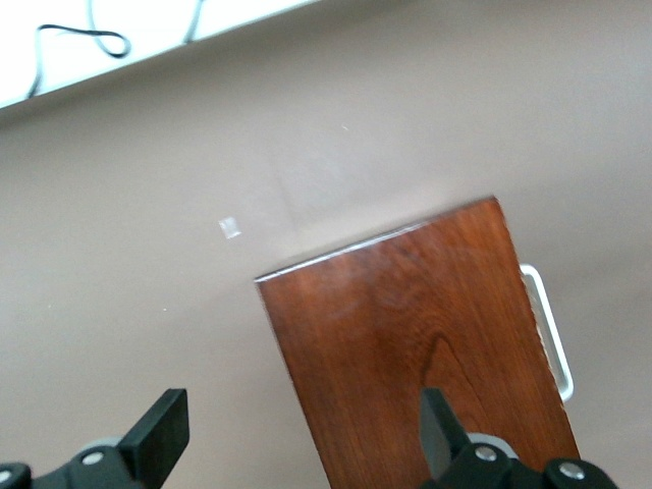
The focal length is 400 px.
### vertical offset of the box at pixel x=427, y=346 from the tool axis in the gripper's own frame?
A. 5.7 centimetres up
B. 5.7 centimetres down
B

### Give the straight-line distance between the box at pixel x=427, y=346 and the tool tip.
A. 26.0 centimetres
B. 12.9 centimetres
A

